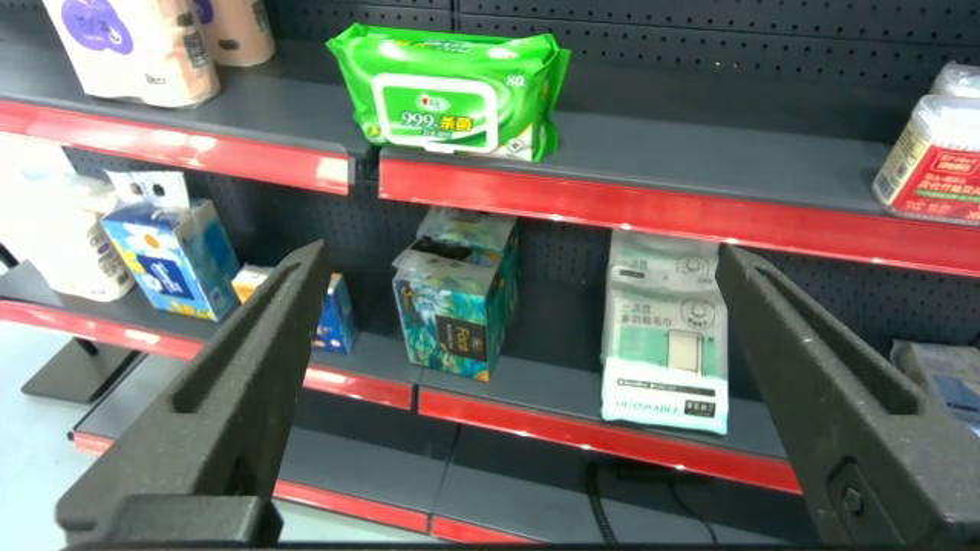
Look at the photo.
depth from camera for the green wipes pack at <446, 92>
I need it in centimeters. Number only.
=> 42.8
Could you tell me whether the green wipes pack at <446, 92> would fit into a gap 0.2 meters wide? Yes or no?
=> Yes.
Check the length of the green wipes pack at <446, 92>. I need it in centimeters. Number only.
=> 19.0
